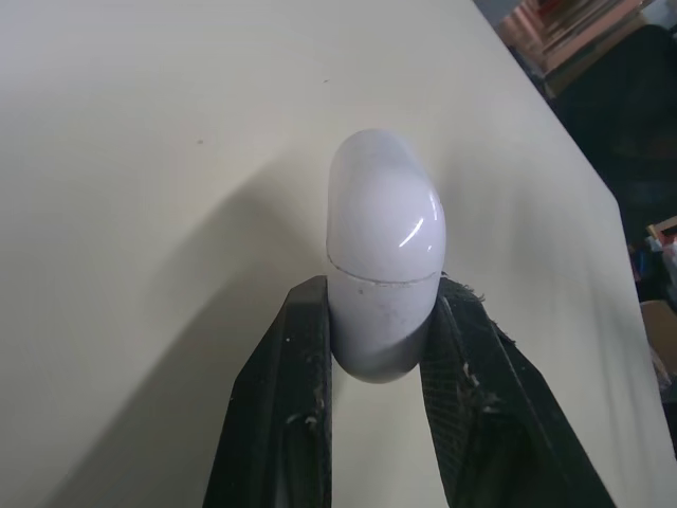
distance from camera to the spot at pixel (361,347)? about 7.4 centimetres
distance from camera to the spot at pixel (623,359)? about 31.6 centimetres
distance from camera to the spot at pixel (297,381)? about 6.2 centimetres
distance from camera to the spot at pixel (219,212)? about 11.5 centimetres
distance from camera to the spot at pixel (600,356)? about 28.3 centimetres
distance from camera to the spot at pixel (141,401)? about 8.4 centimetres
